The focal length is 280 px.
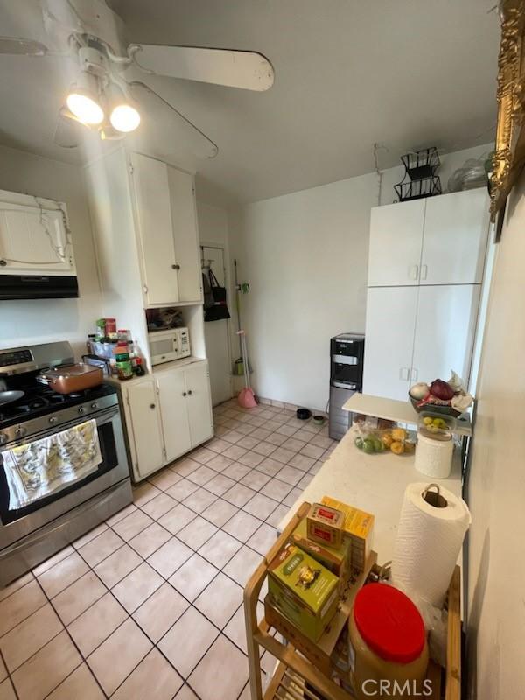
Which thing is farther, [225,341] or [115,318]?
[225,341]

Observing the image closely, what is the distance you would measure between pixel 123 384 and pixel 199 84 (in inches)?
72.7

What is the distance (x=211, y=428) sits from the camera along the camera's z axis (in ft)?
9.18

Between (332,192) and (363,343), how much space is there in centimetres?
155

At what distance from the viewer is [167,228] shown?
2.22 meters

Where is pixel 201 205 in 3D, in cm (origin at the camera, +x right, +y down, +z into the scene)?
(-72, -171, 327)

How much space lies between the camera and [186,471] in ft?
7.86

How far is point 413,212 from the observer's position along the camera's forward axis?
2002 millimetres

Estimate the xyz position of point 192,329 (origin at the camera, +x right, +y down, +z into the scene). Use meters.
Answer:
(-0.69, -0.20, 2.72)

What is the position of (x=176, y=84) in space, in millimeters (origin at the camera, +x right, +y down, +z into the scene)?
(-427, -1314, 1366)

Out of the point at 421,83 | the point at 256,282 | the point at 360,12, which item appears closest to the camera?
the point at 360,12

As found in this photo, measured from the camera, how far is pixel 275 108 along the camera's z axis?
1.59 m

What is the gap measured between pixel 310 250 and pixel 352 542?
2804 mm

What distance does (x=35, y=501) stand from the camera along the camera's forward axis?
156cm

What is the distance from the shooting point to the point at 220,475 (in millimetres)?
2320

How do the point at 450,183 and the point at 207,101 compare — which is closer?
the point at 207,101

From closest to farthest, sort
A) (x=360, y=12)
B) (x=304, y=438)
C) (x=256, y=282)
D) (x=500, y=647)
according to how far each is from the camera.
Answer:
1. (x=500, y=647)
2. (x=360, y=12)
3. (x=304, y=438)
4. (x=256, y=282)

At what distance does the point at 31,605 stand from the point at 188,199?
2.86m

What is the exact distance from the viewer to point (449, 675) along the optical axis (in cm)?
48

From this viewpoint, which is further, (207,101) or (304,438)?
(304,438)

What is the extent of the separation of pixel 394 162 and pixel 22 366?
3.26 m

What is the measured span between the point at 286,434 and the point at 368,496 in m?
1.99

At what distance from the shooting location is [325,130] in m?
1.84
